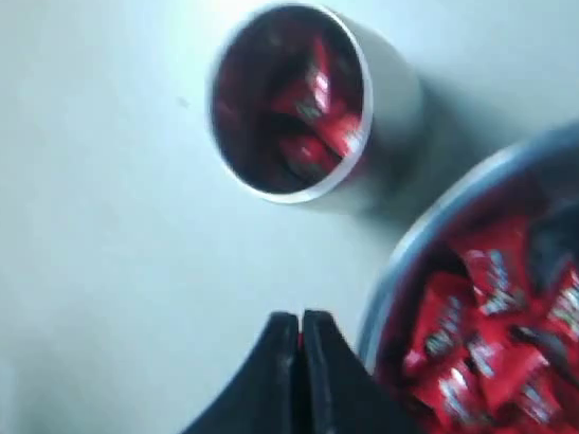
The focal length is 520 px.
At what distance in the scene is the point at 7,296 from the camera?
39.5 centimetres

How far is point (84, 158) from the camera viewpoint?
13.67 inches

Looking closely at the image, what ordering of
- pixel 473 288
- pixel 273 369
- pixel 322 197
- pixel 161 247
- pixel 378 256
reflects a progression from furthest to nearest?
pixel 161 247, pixel 378 256, pixel 473 288, pixel 322 197, pixel 273 369

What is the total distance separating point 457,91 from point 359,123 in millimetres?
58

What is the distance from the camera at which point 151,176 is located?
0.318 metres

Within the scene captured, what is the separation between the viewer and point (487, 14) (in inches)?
8.52

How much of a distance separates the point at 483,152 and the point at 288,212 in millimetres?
100

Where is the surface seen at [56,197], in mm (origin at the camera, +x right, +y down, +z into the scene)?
(-159, -13, 363)

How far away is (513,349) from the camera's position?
7.83 inches

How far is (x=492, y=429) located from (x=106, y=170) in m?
0.262

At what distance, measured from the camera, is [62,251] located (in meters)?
0.362

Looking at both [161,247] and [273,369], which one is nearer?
[273,369]

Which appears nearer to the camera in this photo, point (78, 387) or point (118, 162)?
point (118, 162)

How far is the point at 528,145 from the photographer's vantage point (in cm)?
17.7

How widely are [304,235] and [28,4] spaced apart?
0.864ft

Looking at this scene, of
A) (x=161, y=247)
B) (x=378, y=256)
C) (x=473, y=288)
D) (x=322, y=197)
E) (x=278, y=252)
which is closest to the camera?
(x=322, y=197)

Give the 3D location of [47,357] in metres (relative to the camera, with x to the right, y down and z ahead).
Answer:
(-0.170, 0.098, 0.376)

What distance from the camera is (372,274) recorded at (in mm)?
248

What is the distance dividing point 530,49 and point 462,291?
0.102m

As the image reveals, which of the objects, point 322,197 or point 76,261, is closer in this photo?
point 322,197

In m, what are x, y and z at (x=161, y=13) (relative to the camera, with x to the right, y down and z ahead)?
(-0.075, -0.119, 0.307)

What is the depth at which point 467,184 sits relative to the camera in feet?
0.616

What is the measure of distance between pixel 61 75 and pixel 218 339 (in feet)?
0.675
